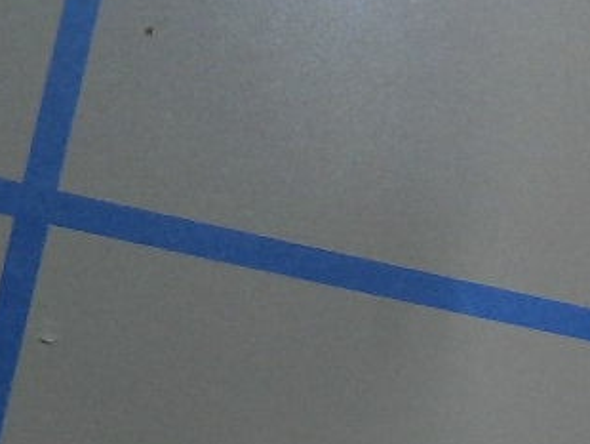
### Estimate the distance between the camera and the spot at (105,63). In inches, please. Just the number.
10.2

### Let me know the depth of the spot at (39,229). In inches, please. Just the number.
9.9

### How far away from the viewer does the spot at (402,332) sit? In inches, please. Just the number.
10.4

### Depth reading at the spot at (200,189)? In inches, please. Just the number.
10.2

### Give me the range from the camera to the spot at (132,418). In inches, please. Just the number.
9.8

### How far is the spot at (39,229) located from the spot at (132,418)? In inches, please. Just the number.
2.4

